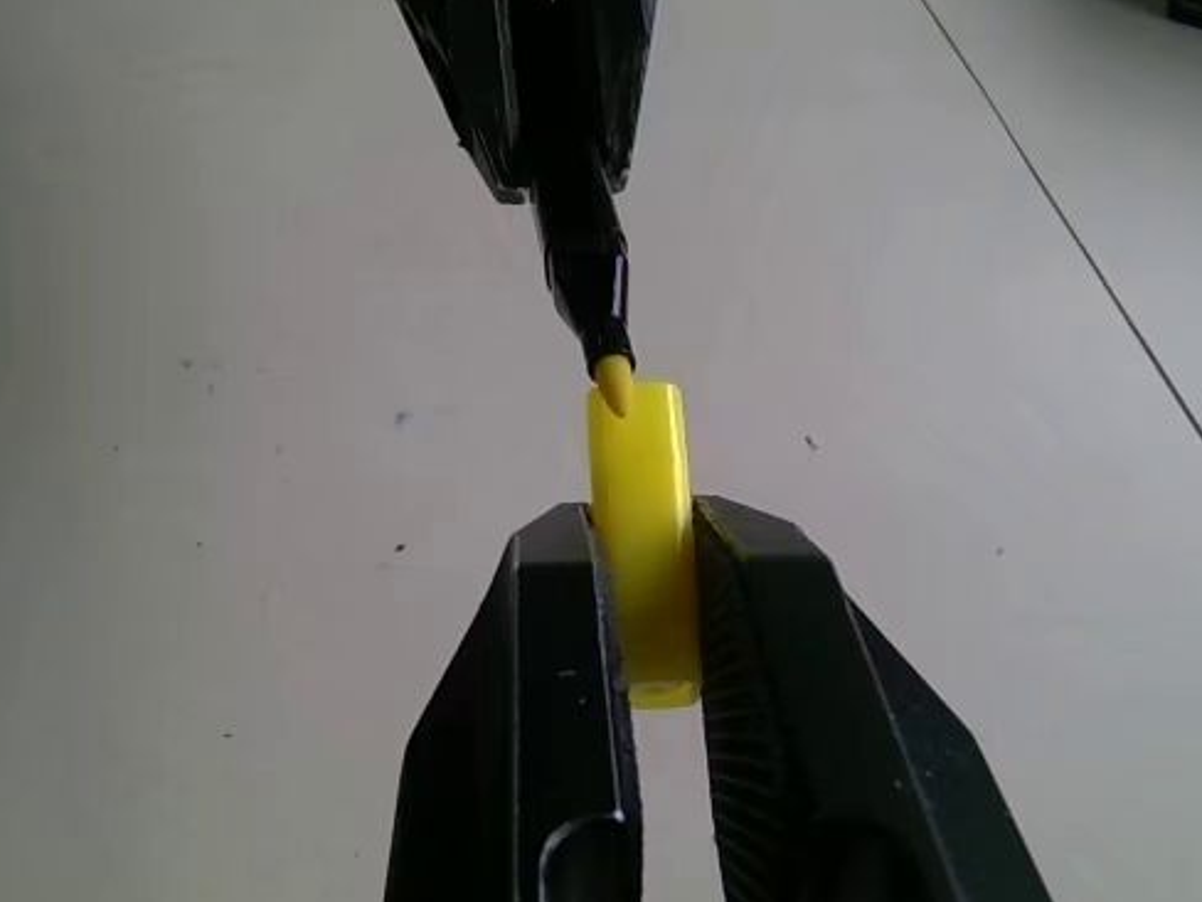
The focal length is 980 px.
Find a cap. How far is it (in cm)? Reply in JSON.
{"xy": [641, 540], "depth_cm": 9.2}
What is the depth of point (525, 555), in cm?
8.1
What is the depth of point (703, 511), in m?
0.091
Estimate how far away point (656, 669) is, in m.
0.089
